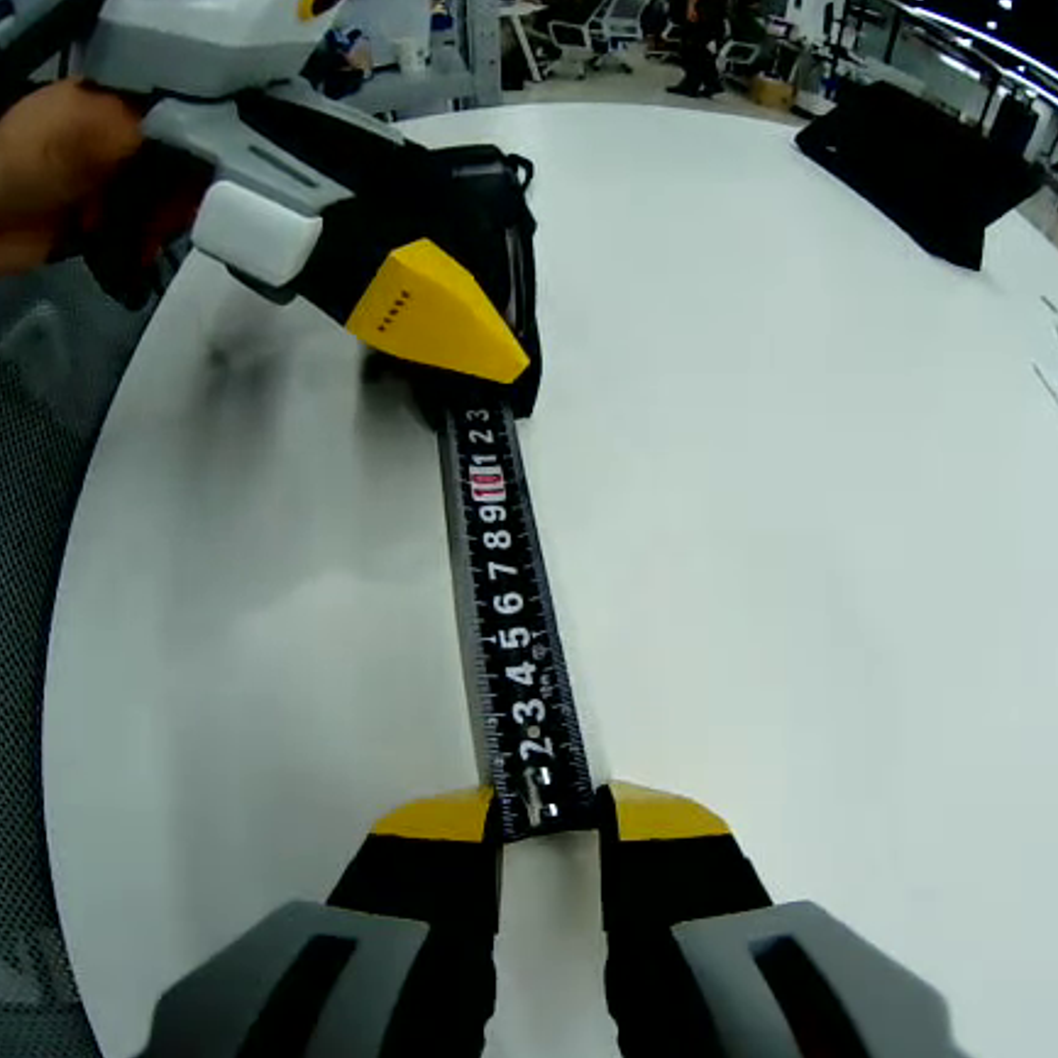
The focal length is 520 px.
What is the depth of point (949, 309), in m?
0.24
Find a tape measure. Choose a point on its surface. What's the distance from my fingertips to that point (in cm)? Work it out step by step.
Where the fingertips would meet: pixel (549, 781), depth ≈ 12.5 cm
Tape measure: pixel (516, 670), depth ≈ 12.2 cm
Forward = object depth - fingertip depth = 12.2 - 12.5 = -0.3 cm
Right of the fingertips ≈ -0.8 cm
Down from the fingertips ≈ -3.1 cm
Total distance = √(forward² + right² + down²) = √((-0.3)² + (-0.8)² + (-3.1)²) = 3.2 cm
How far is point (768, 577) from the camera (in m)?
0.15
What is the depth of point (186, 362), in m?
0.21
